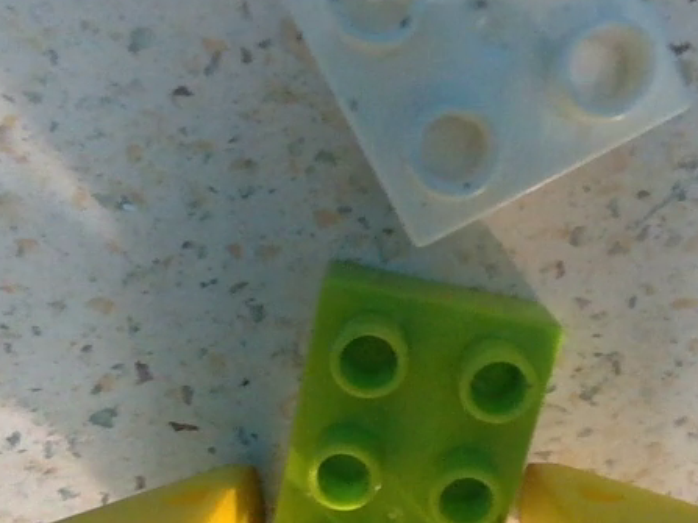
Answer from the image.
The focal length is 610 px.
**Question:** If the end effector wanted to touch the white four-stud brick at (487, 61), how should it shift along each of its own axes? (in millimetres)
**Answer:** 9 millimetres right / 64 millimetres up / 6 millimetres back.

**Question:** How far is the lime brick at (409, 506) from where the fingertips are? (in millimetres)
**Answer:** 13 millimetres.

